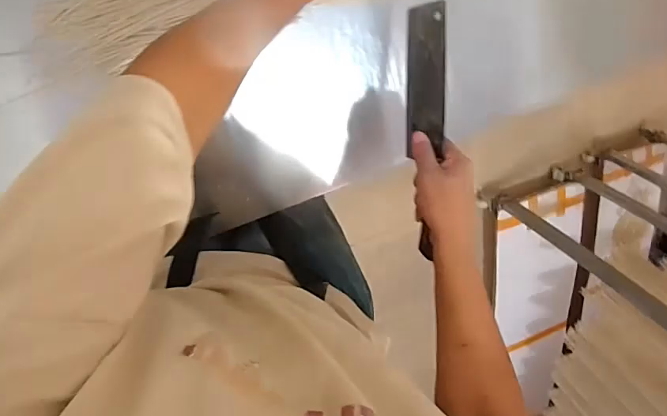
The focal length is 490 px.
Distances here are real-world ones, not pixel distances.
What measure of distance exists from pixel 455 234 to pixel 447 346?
116mm

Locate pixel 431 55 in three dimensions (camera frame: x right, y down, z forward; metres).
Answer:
(0.113, -0.173, 0.532)

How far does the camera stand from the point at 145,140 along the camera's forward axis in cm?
27.0

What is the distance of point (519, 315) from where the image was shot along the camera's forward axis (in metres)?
1.81

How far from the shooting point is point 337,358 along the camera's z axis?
0.37 meters

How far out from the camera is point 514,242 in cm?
165.3

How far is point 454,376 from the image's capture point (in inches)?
18.05

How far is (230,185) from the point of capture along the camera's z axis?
63.5cm

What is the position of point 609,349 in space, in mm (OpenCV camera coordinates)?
(886, 460, 1333)

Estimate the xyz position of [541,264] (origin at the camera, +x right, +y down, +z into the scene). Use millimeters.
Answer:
(760, 211, 1654)

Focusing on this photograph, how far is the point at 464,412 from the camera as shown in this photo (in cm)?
44.0

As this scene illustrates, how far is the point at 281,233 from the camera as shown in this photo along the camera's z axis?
0.73m

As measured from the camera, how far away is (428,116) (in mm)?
557
